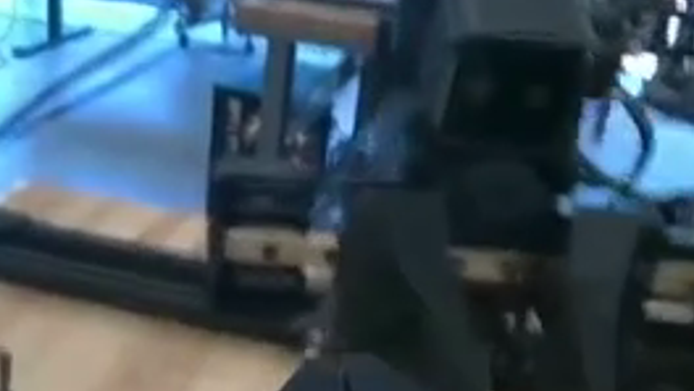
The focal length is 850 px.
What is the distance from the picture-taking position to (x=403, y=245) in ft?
0.839

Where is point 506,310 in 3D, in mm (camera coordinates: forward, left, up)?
(297, -54, -40)

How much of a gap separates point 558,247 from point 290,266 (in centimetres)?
8.8

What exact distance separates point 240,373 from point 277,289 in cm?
28.3

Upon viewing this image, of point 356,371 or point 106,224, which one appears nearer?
point 356,371

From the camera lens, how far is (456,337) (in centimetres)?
23.1

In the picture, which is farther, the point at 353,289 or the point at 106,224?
the point at 106,224

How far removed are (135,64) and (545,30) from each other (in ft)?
13.894

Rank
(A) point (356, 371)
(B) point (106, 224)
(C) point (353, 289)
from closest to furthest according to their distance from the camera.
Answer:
1. (A) point (356, 371)
2. (C) point (353, 289)
3. (B) point (106, 224)

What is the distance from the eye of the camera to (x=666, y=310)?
0.305 m

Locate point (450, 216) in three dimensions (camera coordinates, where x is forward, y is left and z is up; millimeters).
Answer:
(279, -33, -7)

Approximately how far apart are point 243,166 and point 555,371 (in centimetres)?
11.3

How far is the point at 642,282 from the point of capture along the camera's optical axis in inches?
10.89

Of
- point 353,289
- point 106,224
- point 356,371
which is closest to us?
point 356,371

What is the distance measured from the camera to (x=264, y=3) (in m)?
1.824

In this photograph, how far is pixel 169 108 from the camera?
3.708 m

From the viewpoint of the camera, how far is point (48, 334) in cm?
57.0

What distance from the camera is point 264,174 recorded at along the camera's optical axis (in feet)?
0.888

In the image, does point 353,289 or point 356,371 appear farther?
point 353,289

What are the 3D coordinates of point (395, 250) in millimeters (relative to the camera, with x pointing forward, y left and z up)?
(255, -14, -17)

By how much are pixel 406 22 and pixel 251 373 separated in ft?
0.990

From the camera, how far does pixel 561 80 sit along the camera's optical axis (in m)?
0.269

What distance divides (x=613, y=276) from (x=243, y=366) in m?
0.358
